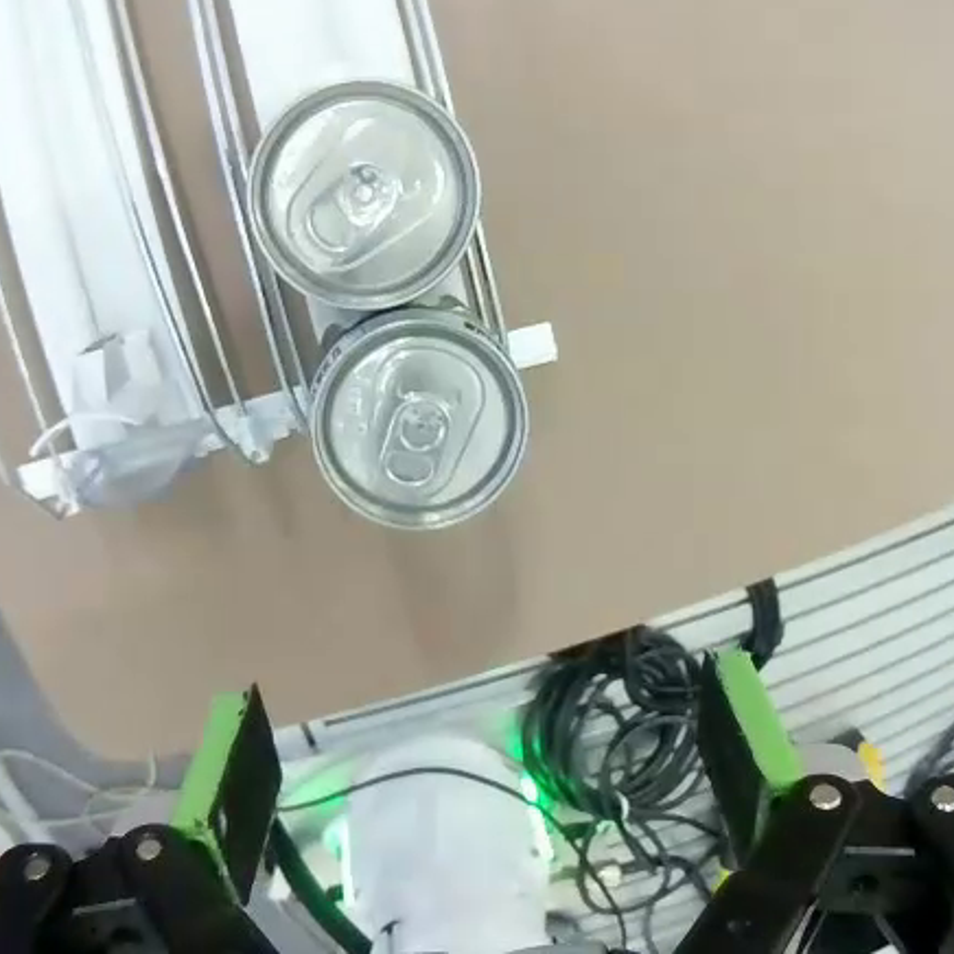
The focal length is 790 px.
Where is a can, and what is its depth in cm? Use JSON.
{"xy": [364, 176], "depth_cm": 17.5}
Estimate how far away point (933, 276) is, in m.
0.356
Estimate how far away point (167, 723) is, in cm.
38.4
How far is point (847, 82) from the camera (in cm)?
31.8
